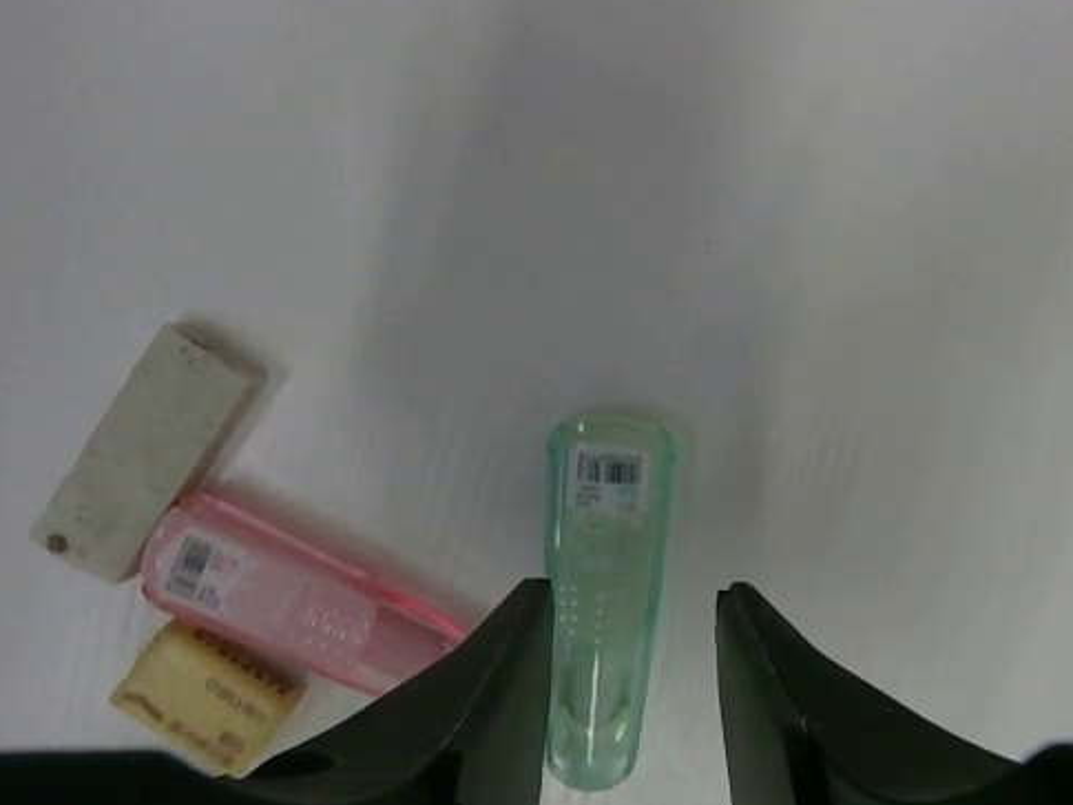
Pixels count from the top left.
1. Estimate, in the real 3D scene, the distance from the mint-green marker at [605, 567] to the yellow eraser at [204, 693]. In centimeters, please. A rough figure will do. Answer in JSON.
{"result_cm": 9}
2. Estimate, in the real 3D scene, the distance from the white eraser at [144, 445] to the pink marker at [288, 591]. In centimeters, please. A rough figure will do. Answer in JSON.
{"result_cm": 4}
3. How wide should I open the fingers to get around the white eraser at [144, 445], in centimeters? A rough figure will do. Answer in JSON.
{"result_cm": 2}
